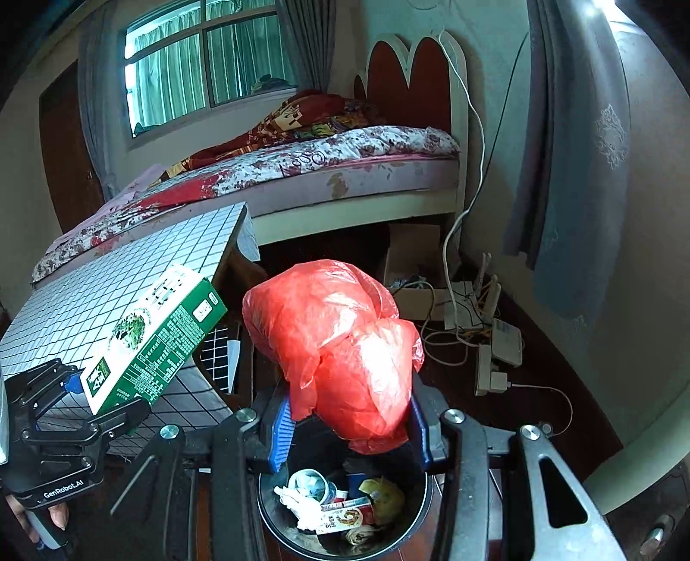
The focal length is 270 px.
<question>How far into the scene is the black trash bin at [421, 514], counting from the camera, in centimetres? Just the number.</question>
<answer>23.0</answer>
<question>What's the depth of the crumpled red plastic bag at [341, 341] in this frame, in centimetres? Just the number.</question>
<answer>9.3</answer>
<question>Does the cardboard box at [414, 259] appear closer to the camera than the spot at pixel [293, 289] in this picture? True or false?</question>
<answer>False.</answer>
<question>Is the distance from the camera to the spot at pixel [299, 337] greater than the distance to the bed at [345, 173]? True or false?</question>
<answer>False.</answer>
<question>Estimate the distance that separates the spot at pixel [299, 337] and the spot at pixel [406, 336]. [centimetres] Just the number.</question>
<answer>4.1</answer>
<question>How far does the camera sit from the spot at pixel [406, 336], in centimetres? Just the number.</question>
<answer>10.2</answer>
